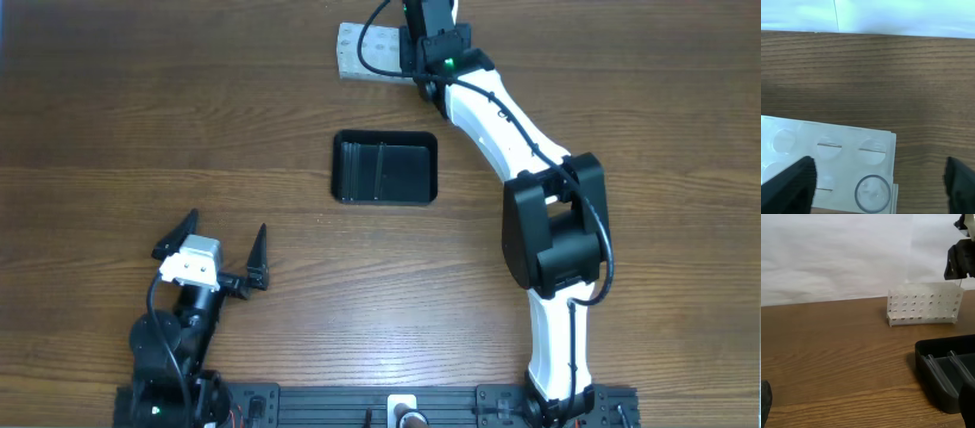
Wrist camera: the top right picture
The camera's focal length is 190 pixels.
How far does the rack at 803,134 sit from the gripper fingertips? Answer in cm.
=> 6.9
